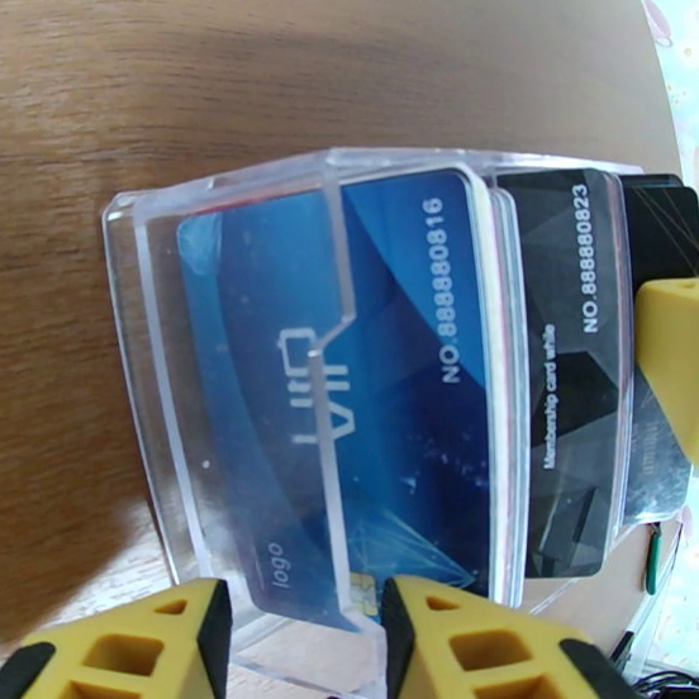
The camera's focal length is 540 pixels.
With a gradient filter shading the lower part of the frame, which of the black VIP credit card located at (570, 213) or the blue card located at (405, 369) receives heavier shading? The blue card
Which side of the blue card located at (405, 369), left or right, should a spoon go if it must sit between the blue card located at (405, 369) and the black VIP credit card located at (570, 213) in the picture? Right
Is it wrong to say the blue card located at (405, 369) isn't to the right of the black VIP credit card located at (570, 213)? No
